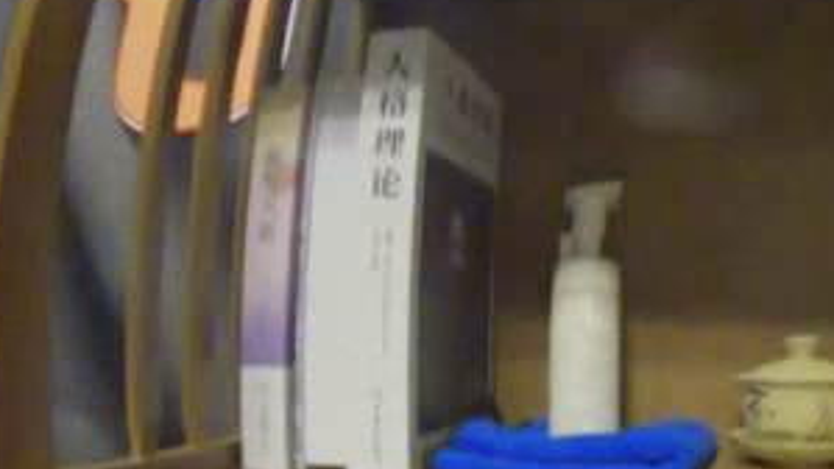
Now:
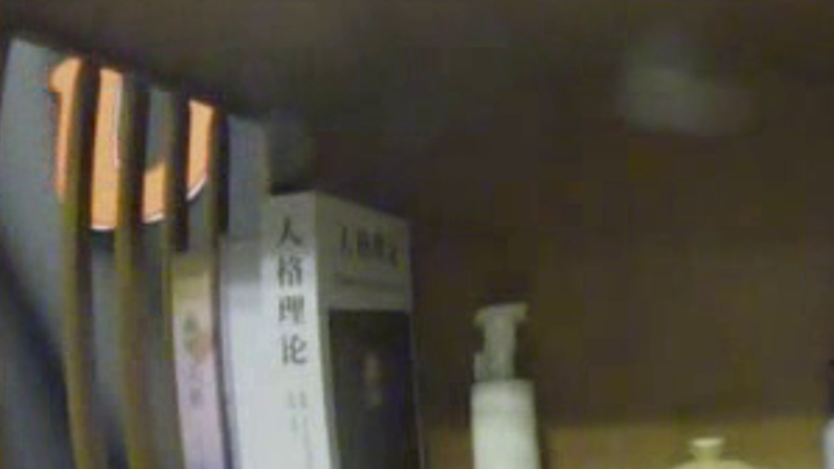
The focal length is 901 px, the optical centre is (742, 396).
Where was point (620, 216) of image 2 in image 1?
[723, 114]
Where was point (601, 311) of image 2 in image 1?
[691, 210]
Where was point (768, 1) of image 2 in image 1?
out of view
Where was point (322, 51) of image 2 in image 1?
out of view
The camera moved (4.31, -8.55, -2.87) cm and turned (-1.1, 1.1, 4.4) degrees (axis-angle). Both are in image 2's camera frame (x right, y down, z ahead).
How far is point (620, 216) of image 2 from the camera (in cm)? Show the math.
Match in image 1: (723, 114)
Lens distortion: too large to triangulate
Estimated depth ≈ 60.8 cm
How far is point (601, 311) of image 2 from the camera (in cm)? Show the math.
Match in image 1: (691, 210)
Lens distortion: too large to triangulate
Estimated depth ≈ 61.5 cm
